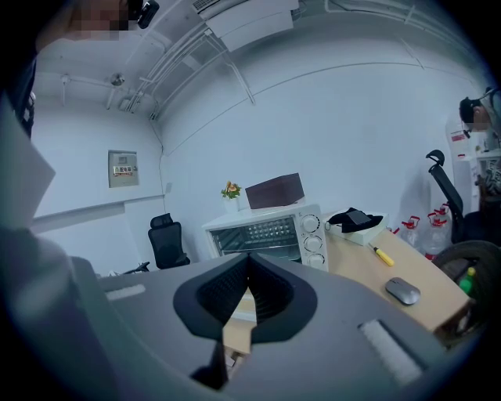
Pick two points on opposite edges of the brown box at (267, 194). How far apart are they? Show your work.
Real size ≈ 22.0 cm
Edge pixels: (248, 199), (302, 186)
Apparent size = √((302 − 248)² + (199 − 186)²) = 56 px
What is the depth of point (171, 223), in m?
1.409
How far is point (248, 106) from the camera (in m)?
1.115
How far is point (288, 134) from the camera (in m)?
1.012
